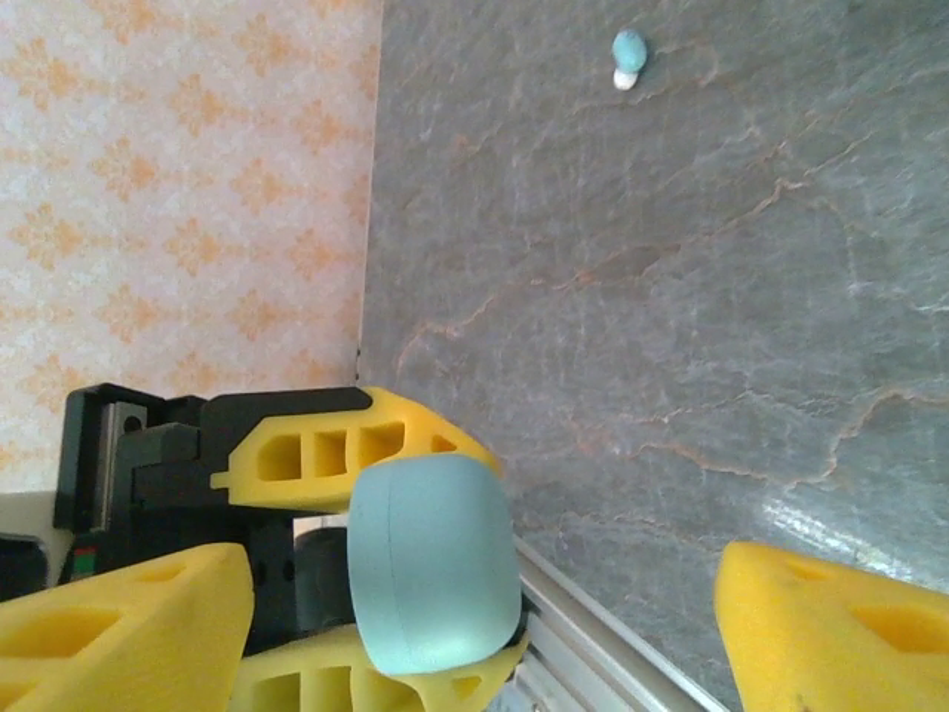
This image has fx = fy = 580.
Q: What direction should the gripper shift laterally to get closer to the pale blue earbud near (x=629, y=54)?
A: right
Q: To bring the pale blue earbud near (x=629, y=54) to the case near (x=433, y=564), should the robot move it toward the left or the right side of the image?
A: left
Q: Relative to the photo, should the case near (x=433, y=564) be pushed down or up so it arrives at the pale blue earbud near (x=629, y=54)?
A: up
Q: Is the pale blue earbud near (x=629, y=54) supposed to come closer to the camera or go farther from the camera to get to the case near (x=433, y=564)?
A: closer
